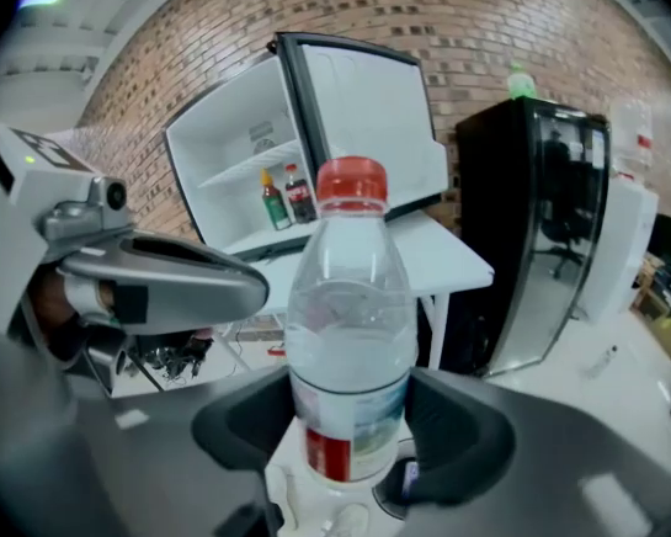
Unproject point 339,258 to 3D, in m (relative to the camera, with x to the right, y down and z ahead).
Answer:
(0.001, -0.004, 0.065)

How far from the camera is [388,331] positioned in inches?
2.45

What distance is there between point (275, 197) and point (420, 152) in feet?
1.349

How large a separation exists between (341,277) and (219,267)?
0.069m

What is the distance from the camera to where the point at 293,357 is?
0.069 m

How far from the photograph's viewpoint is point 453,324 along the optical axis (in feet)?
1.800

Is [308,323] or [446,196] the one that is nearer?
[308,323]

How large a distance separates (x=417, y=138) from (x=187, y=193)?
655mm

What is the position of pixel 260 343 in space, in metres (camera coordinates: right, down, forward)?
(-0.580, 0.561, 1.309)

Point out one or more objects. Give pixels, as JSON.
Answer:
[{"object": "black glass-door cabinet", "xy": [543, 218]}, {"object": "red label", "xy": [329, 456]}, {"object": "green bottle", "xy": [520, 83]}]

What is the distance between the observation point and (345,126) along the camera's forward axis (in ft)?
1.091

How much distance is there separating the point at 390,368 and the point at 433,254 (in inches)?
11.54

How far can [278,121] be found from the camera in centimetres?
49.9

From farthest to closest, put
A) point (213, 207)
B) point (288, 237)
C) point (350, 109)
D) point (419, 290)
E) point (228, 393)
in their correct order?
point (213, 207)
point (288, 237)
point (350, 109)
point (419, 290)
point (228, 393)

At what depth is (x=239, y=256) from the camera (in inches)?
20.27

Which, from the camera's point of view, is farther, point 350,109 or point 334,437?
point 350,109

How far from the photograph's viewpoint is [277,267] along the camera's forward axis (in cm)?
43.8

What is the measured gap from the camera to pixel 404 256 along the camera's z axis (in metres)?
0.324
